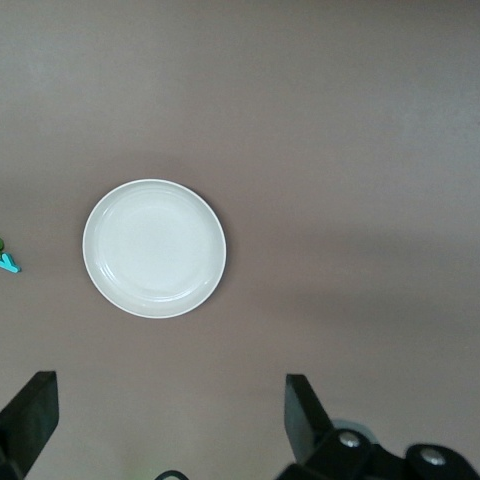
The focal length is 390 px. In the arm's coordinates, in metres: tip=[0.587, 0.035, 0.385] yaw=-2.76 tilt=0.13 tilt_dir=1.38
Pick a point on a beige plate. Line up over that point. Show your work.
Beige plate: at (155, 249)
Going straight down, the gripper lands at: (209, 224)
Offset right in the picture ≈ -0.077 m
Offset up in the picture ≈ -0.039 m
Picture right, in the arm's axes = (cos(yaw), sin(yaw)) = (cos(-2.76), sin(-2.76)) = (-0.928, -0.372)
Picture up, in the arm's axes = (-sin(yaw), cos(yaw)) = (0.372, -0.928)
Move = offset right × picture right + offset up × picture up = -0.077 × (-0.928, -0.372) + (-0.039) × (0.372, -0.928) = (0.057, 0.065) m
New position = tip + move = (0.587, 0.035) + (0.057, 0.065) = (0.644, 0.100) m
Distance to move = √(0.057² + 0.065²) = 0.086 m
Lined up before the move (within 0.02 m)? 0.086 ≥ 0.02, so no
